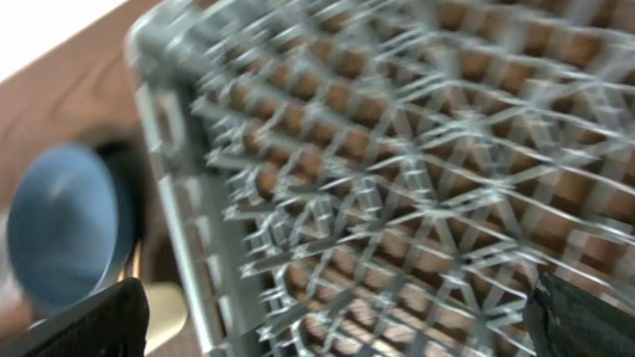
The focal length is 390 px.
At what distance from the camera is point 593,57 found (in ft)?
1.01

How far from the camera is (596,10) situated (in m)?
0.31

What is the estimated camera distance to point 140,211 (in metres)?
0.50

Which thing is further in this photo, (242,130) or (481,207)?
(242,130)

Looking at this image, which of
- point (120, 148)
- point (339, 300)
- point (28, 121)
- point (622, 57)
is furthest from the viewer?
point (28, 121)

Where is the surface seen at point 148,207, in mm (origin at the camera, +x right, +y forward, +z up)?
(-211, 496, -36)

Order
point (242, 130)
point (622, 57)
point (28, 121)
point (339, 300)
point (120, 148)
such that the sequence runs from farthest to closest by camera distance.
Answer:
point (28, 121) → point (120, 148) → point (242, 130) → point (339, 300) → point (622, 57)

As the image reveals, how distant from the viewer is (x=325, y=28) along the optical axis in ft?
1.34

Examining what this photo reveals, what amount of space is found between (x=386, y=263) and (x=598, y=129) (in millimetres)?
214

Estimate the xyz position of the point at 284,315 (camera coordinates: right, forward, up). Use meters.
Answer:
(-0.034, 0.408, -0.143)

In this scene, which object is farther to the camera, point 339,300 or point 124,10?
point 124,10

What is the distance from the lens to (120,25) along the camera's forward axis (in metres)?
0.53

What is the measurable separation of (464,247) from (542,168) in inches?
3.72

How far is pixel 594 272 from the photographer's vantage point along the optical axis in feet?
1.01

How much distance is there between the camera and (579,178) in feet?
1.03

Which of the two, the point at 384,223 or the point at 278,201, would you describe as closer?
the point at 384,223

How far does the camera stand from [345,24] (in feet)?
1.31

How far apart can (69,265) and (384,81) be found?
47.6 cm

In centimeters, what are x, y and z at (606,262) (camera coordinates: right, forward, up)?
(23.4, 30.4, -6.8)

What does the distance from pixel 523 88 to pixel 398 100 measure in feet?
0.36

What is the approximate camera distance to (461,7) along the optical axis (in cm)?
35.8

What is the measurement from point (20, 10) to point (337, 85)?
1.385 ft

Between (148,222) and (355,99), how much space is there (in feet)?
0.99
